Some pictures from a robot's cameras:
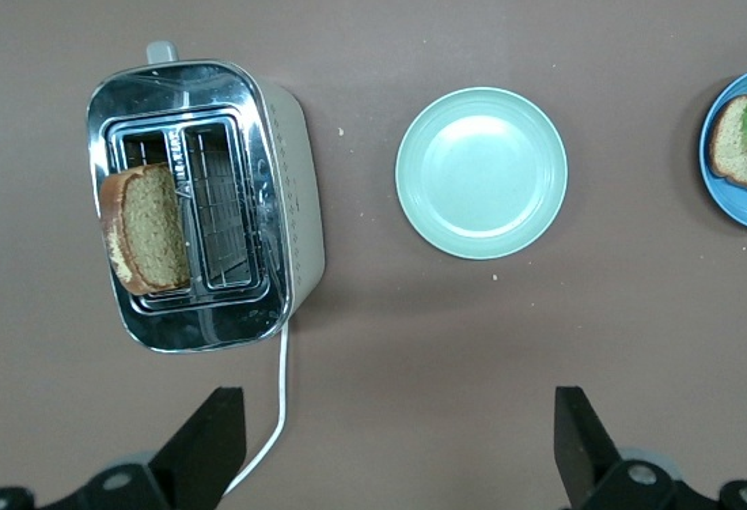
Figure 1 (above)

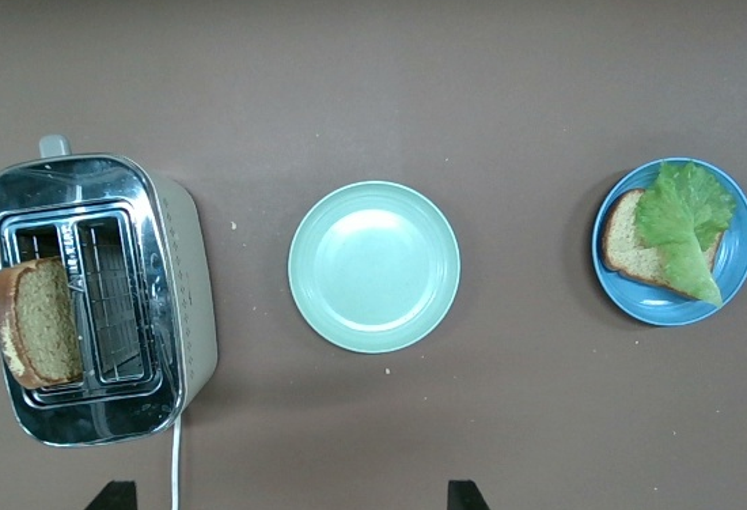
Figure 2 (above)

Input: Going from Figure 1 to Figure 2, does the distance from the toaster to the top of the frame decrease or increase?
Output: increase
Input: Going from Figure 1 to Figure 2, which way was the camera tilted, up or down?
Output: up
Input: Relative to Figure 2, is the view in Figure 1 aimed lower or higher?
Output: lower
